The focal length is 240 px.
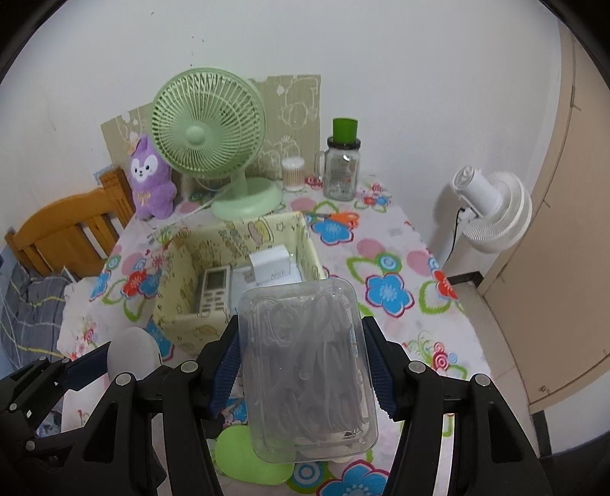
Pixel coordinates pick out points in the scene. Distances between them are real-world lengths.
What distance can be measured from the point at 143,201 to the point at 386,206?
59.3 centimetres

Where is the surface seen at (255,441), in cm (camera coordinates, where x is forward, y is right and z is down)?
(8.0, -2.1, 8.0)

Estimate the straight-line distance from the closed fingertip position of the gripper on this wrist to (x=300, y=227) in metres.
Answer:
0.211

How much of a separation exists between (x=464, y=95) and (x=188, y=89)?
0.730 m

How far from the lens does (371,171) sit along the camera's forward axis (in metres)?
0.638

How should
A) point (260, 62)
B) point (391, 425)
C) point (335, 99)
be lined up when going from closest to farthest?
point (391, 425) → point (260, 62) → point (335, 99)

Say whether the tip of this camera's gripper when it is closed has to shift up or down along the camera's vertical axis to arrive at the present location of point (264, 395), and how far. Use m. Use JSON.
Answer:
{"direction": "down", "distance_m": 0.023}

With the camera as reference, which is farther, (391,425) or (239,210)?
(239,210)

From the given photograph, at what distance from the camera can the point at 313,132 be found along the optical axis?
53.6 cm

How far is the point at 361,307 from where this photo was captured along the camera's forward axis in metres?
0.333

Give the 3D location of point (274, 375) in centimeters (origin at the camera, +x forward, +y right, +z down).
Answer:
(9.6, -1.3, 5.1)

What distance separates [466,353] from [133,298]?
0.566m

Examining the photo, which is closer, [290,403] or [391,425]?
[290,403]

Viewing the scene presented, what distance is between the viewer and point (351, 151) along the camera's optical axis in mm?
440

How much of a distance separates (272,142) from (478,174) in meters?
0.579

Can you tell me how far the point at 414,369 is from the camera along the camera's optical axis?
0.071m

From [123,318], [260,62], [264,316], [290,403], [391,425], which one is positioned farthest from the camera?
[260,62]

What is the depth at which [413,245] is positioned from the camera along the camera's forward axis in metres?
0.424

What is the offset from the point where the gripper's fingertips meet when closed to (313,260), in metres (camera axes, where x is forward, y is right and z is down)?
(0.142, 0.011, -0.038)

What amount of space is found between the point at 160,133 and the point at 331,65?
408 mm

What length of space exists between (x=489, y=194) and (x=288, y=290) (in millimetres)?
708

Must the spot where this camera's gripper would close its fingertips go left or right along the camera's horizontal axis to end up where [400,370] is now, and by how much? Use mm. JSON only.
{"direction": "right", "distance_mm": 34}

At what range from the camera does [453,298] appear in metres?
0.334

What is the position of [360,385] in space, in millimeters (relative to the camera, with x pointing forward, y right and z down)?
(93, 26, 56)

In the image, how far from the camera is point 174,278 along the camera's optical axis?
0.910 feet

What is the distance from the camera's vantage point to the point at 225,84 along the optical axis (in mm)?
260

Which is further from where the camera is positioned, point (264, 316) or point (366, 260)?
point (366, 260)
